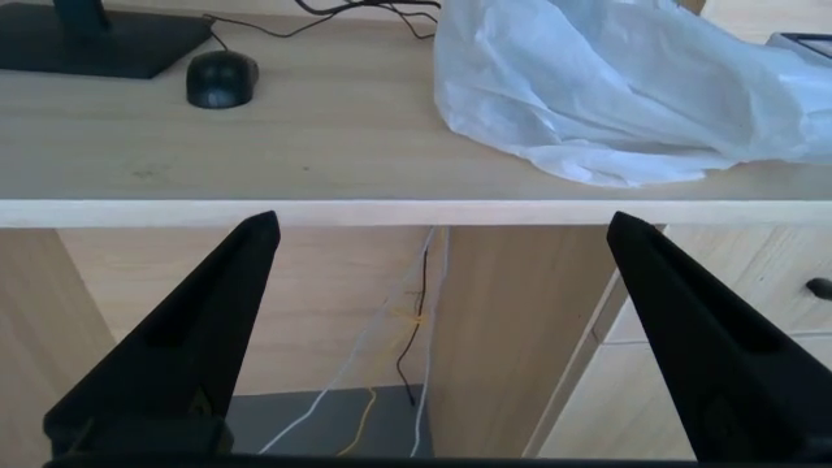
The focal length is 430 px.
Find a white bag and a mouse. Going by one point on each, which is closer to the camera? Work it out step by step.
White bag: pixel (607, 89), depth ≈ 25.8 cm
Mouse: pixel (224, 72), depth ≈ 33.9 cm
Comparison: 25.8 < 33.9
Answer: white bag
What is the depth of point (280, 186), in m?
0.25
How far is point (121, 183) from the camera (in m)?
0.25
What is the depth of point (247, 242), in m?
0.11
